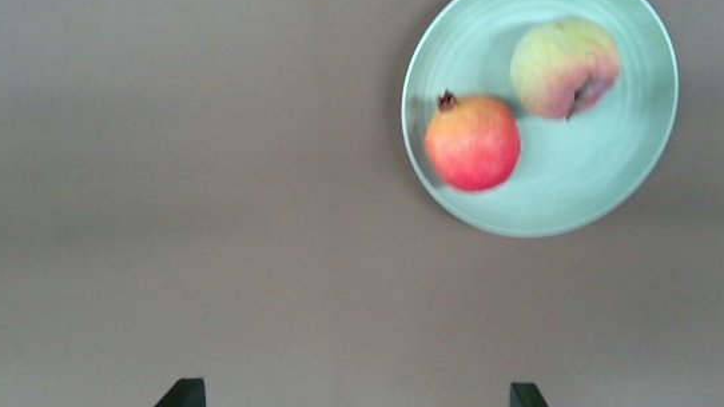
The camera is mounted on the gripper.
Q: Facing the lens head-on, would the red fruit at (473, 143) be off to your right or left?
A: left
Q: Were the photo printed and hung upside down on a wall, which of the pale fruit at (565, 68) or the red fruit at (473, 143) would be seen nearer the floor?
A: the pale fruit
Q: Would cropping away the left half of this picture keep the pale fruit at (565, 68) in view?
A: yes
Q: Were the photo printed and hung upside down on a wall, which of the pale fruit at (565, 68) or the red fruit at (473, 143) would be seen nearer the ceiling?
A: the red fruit
